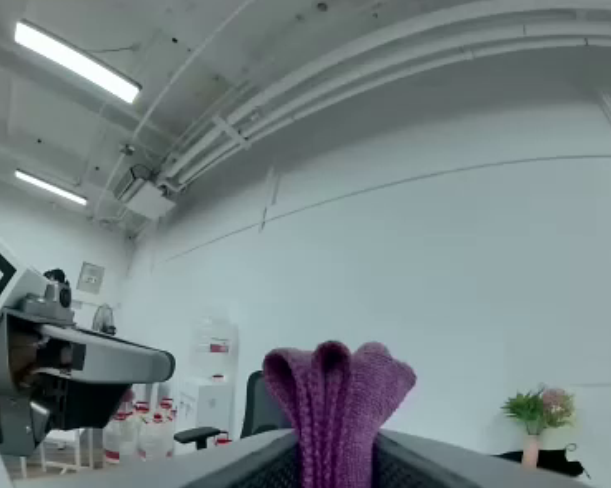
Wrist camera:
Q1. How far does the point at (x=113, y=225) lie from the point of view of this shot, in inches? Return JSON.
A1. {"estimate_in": 182.8}

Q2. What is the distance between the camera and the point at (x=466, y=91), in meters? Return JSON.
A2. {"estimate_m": 1.495}

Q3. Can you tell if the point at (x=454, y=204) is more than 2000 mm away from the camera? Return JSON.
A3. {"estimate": false}

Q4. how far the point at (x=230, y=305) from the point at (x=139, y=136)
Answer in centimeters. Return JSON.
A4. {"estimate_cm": 224.5}

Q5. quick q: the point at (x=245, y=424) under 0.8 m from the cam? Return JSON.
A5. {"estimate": false}

